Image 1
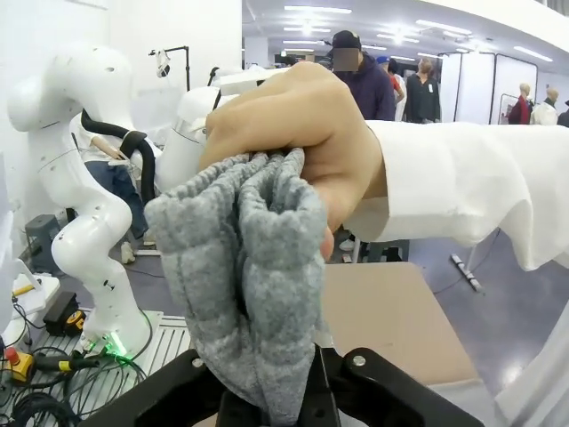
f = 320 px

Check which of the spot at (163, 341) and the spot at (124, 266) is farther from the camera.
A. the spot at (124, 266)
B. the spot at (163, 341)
A.
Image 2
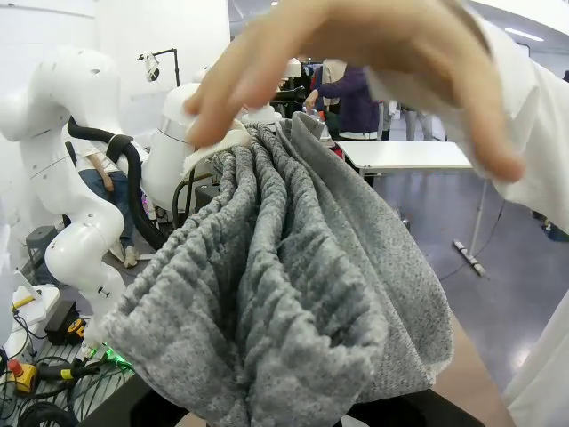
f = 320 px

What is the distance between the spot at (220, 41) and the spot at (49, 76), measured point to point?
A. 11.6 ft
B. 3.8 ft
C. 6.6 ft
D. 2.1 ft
A.
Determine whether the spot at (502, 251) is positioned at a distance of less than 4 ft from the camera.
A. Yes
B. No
B.
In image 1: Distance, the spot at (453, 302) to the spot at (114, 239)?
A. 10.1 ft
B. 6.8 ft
B.
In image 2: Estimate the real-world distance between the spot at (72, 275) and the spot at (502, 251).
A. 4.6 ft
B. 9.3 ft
B.
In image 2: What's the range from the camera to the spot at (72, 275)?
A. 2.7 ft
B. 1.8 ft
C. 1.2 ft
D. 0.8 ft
B.
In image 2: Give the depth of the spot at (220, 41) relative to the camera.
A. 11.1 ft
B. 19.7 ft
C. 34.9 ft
A.
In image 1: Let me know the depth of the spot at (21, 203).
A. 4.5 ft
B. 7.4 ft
B.
